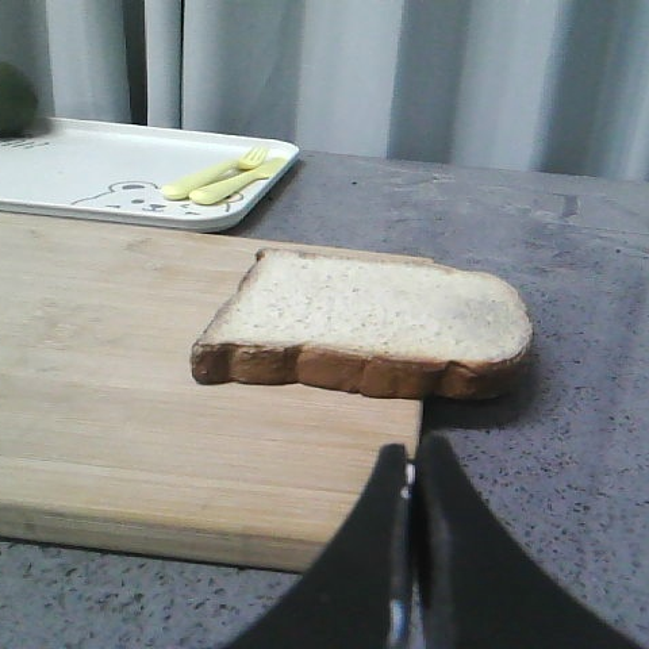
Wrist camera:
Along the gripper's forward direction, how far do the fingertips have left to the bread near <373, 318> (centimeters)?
17.6 centimeters
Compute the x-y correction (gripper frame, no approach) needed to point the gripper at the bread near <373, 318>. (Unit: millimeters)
20 millimeters to the left, then 36 millimeters down
